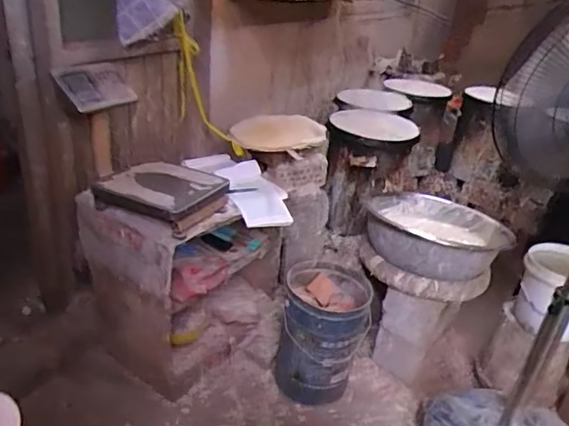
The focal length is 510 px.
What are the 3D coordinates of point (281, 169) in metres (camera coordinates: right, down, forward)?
(-0.011, -0.172, 1.972)

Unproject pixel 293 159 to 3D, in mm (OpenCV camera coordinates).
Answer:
(36, -206, 1928)

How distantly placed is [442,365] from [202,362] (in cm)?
101.5

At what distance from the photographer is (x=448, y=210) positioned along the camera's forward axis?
2076 millimetres

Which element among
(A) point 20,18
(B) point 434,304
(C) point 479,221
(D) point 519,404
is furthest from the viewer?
(C) point 479,221

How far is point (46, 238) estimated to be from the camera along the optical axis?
1.862m

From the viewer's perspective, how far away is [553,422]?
1.685 metres

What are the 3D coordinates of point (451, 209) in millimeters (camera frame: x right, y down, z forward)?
(684, -13, 2072)

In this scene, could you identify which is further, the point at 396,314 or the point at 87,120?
the point at 396,314

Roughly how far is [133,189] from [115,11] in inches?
21.55

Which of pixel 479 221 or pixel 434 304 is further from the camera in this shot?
pixel 479 221

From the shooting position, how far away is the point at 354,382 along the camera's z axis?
1.965 m

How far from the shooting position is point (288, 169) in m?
1.987

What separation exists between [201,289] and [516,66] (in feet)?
3.768

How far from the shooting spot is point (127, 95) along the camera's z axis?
5.300ft

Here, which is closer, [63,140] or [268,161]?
[63,140]

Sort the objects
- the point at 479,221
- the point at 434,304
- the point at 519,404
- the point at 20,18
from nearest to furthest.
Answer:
the point at 20,18 < the point at 519,404 < the point at 434,304 < the point at 479,221

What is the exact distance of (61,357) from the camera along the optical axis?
1918mm

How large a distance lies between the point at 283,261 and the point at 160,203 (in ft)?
2.748

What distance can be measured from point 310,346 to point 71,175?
38.52 inches

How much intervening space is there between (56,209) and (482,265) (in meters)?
1.496

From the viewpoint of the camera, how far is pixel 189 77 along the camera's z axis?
1.882 m

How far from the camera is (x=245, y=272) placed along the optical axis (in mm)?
2059
